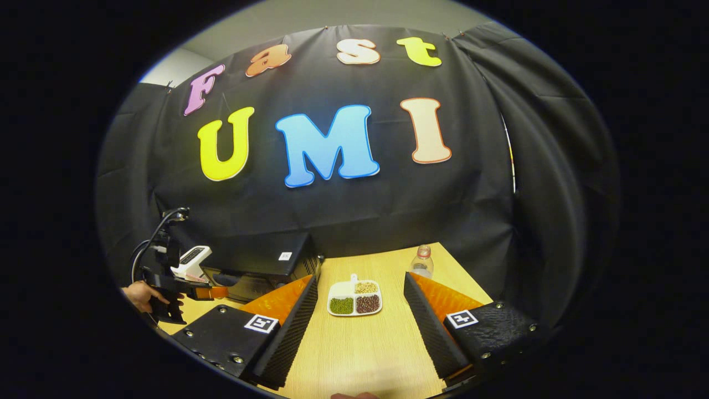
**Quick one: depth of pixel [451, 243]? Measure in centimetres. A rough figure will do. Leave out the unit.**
69

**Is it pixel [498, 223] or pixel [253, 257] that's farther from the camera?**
pixel [498, 223]

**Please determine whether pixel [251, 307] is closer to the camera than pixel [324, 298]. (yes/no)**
yes

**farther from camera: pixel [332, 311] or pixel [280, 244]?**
pixel [280, 244]

